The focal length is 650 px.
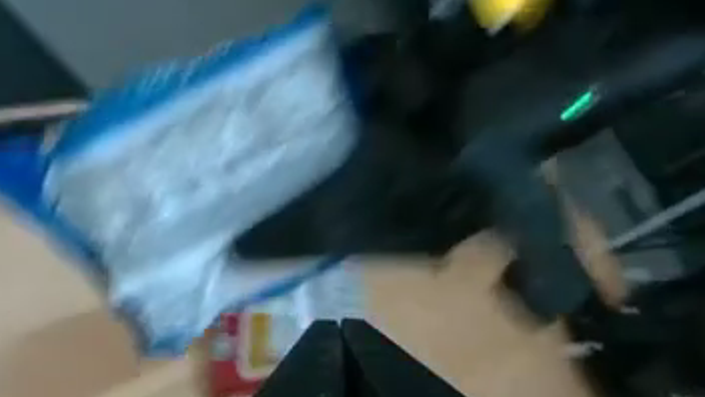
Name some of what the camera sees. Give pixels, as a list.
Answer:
- packet (199, 165)

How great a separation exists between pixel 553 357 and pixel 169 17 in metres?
1.490

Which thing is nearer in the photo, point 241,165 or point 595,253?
point 241,165

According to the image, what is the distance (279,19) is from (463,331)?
1.719m

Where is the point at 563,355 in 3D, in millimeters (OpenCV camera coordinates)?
(203, 154, 652)

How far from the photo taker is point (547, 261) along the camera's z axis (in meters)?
0.192

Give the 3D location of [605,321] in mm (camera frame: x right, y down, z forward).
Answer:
(252, 125, 680)

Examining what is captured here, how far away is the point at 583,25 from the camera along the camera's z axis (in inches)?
9.54

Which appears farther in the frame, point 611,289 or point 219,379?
point 611,289

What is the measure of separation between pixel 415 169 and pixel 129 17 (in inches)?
64.76

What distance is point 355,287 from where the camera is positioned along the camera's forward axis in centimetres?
45.5

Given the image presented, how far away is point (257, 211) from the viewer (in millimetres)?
228

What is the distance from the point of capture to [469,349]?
56.2 centimetres

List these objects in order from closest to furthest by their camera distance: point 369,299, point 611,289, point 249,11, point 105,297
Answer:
point 105,297 < point 369,299 < point 611,289 < point 249,11

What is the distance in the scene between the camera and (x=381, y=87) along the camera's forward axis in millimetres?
235

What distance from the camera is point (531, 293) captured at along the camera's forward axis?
0.658ft

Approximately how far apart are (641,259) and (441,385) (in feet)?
2.814

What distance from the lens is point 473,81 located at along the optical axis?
0.750 ft
